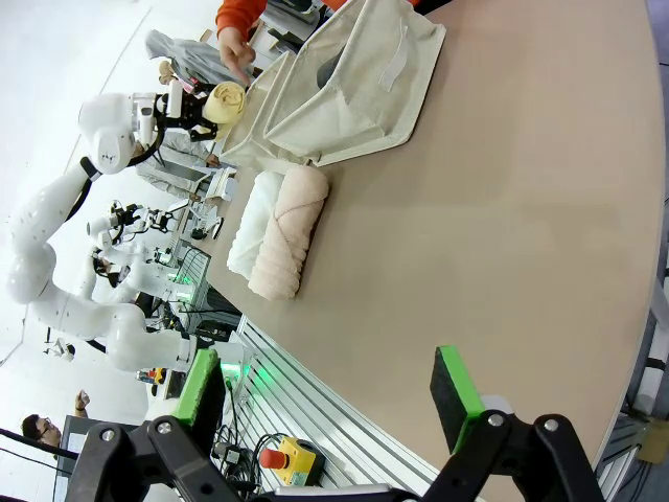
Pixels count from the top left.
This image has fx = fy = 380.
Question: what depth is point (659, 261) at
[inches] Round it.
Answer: roughly 8 inches

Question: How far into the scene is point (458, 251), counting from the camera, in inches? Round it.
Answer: roughly 14 inches

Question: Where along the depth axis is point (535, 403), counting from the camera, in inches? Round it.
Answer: roughly 9 inches

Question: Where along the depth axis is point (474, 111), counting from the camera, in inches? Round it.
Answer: roughly 15 inches

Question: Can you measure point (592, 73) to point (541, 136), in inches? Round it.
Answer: roughly 3 inches

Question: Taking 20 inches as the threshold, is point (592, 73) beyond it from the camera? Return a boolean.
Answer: false

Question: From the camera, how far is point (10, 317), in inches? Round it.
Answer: roughly 130 inches

